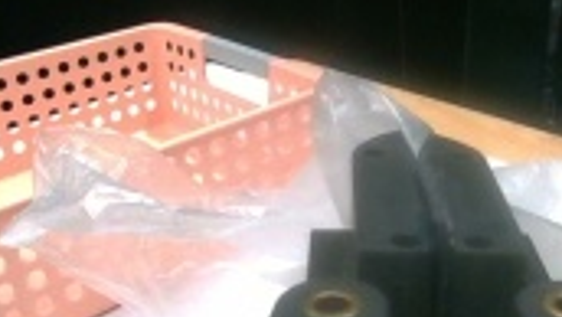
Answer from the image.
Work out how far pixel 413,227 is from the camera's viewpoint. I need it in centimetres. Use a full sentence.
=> Measured from the camera, pixel 413,227 is 8.7 cm away.
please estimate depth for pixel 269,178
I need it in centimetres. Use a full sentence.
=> Measured from the camera, pixel 269,178 is 41.3 cm away.
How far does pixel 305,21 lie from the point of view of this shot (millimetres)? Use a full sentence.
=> From the lens, pixel 305,21 is about 1513 mm away.
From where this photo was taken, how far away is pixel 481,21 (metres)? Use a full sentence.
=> Pixel 481,21 has a depth from the camera of 1.479 m.
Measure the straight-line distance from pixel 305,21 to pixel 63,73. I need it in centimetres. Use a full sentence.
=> Pixel 305,21 and pixel 63,73 sit about 103.3 cm from each other.
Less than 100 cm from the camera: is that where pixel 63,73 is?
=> yes
